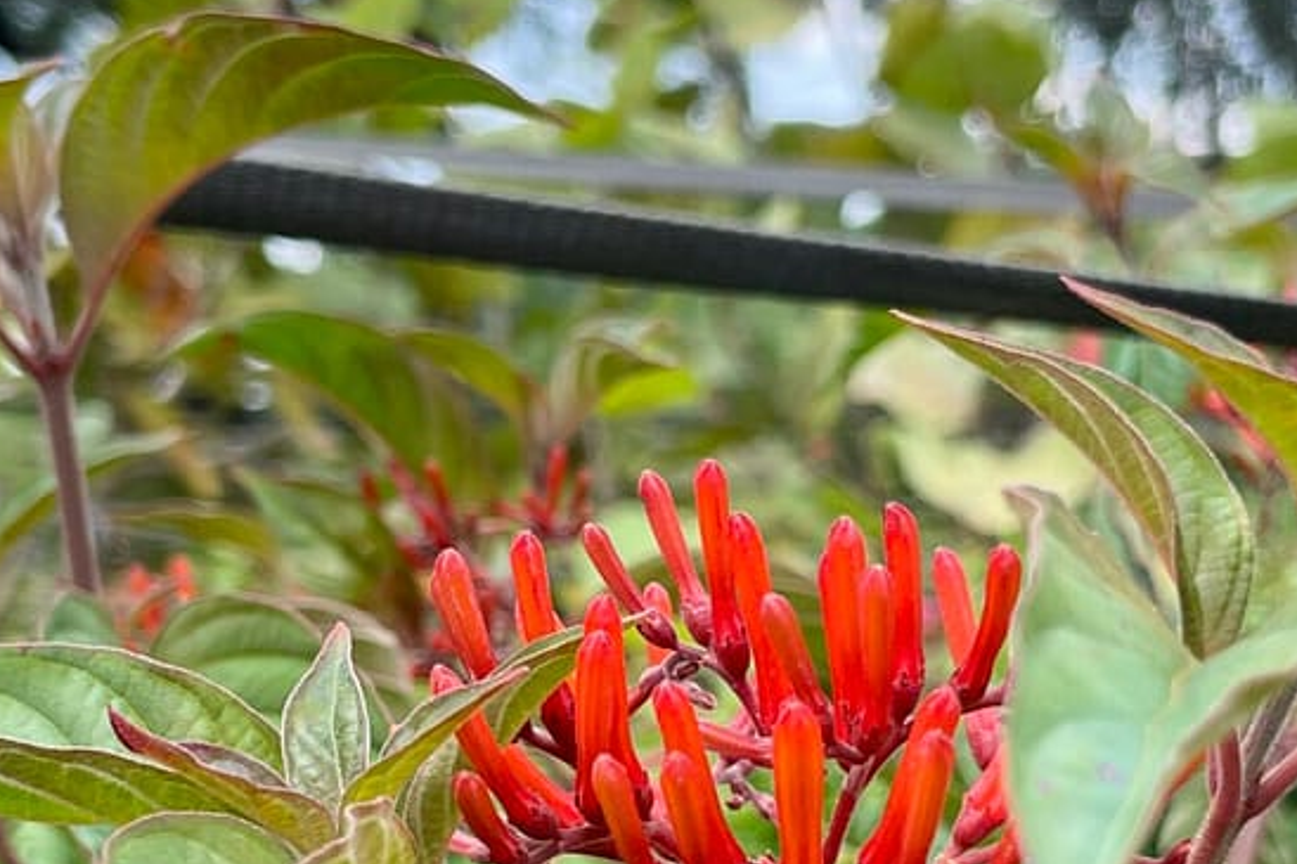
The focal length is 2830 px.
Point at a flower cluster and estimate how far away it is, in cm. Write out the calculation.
Pixel: (753, 732)
Endpoints: (434, 671), (999, 779)
Apparent span = √((999 − 434)² + (779 − 671)²) = 575 px
Actual span ≈ 7.2 cm
Depth = focal length × actual span / apparent span = 2830 × 7.2 / 575 = 35.4 cm
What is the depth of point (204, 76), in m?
0.462
